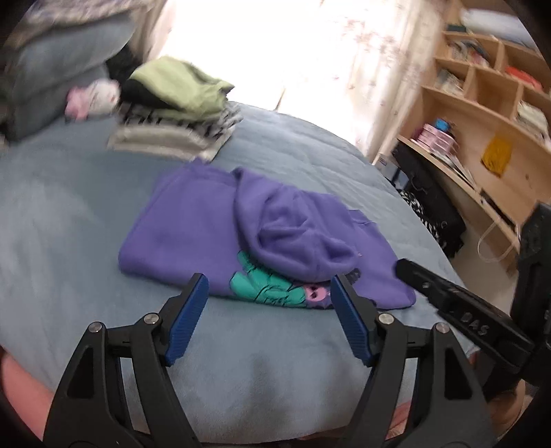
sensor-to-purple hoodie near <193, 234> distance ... 33 cm
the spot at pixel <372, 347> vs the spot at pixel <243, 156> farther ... the spot at pixel <243, 156>
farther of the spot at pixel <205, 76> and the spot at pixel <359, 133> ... the spot at pixel <359, 133>
